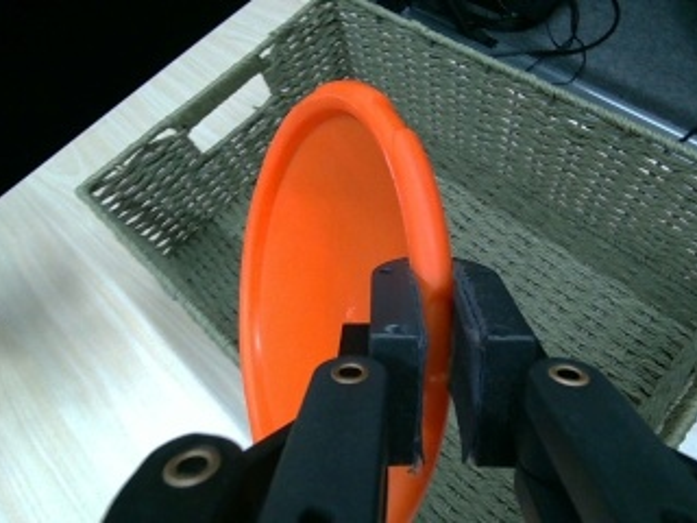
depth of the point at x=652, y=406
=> The point at x=652, y=406 has a depth from the camera of 27.9 cm.
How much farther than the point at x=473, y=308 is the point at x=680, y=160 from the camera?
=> From the viewpoint, the point at x=680, y=160 is farther than the point at x=473, y=308 by approximately 18.3 cm.
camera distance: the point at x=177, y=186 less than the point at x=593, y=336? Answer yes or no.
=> no
